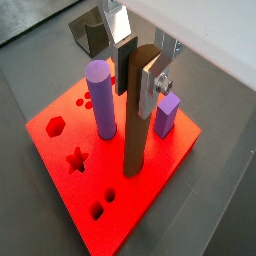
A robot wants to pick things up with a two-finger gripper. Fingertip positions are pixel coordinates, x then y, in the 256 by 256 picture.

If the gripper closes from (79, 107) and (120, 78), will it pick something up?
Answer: Yes

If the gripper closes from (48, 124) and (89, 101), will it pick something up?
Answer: No

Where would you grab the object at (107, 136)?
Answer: [[81, 97], [119, 87]]

